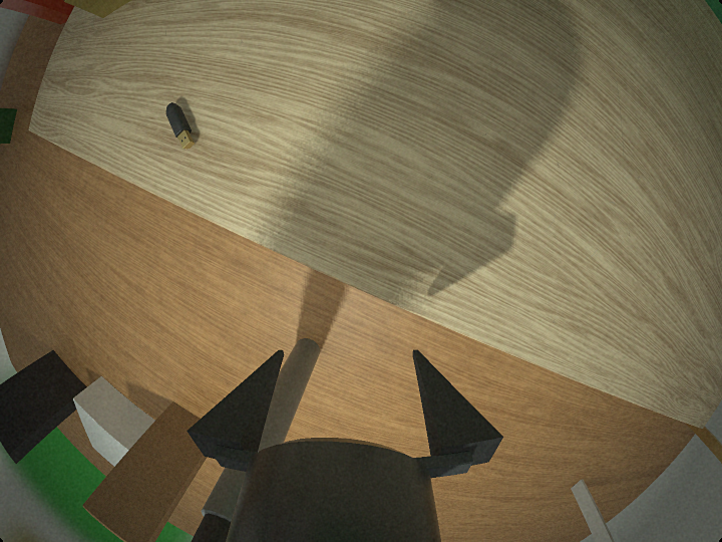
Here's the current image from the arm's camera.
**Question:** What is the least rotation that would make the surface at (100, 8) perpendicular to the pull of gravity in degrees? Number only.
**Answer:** 90

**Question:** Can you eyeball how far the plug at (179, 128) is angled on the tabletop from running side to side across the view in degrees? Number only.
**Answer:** 59

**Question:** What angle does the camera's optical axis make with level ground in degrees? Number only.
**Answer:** 74

